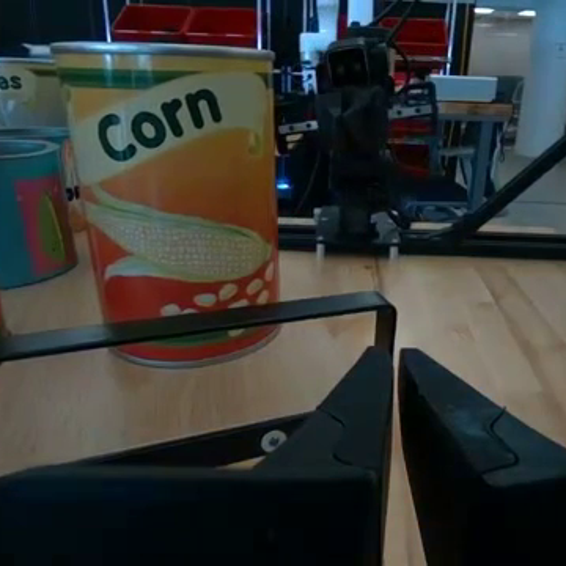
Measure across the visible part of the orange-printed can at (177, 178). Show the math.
Physical size: about 6.0 cm
Opposite edges: (81, 181), (272, 177)
Size in the image = sqrt((272 - 81)^2 + (181 - 177)^2) = 191 px
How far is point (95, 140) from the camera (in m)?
0.150
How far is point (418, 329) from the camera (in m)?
0.534
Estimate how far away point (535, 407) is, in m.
0.414
